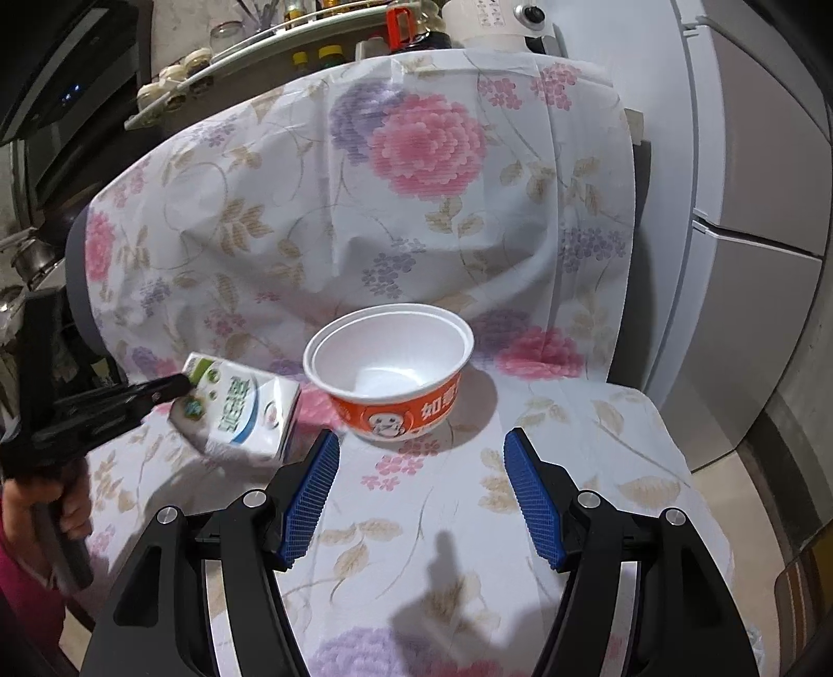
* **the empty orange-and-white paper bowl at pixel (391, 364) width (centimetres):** 14
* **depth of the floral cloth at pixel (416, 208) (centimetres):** 28
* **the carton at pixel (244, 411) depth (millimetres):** 226
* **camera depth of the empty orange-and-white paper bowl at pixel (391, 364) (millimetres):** 337
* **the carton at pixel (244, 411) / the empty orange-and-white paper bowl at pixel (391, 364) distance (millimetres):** 159
